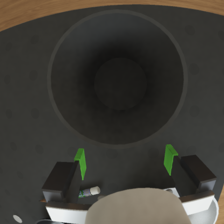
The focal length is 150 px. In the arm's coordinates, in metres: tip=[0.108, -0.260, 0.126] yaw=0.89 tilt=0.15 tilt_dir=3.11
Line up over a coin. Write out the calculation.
Coin: pixel (17, 218)
Spot straight below the gripper: (126, 145)
Gap right in the picture ≈ -0.217 m
Gap up in the picture ≈ -0.178 m
Picture right, in the arm's axes = (cos(yaw), sin(yaw)) = (cos(0.89), sin(0.89)) = (0.629, 0.777)
Picture up, in the arm's axes = (-sin(yaw), cos(yaw)) = (-0.777, 0.629)
Move = gap right × picture right + gap up × picture up = -0.217 × (0.629, 0.777) + (-0.178) × (-0.777, 0.629) = (0.002, -0.281) m
Goal = tip + move = (0.108, -0.260) + (0.002, -0.281) = (0.110, -0.541) m
Length of the move = √(0.002² + (-0.281)²) = 0.281 m
Lined up before the move (within 0.02 m)? 0.281 ≥ 0.02, so no
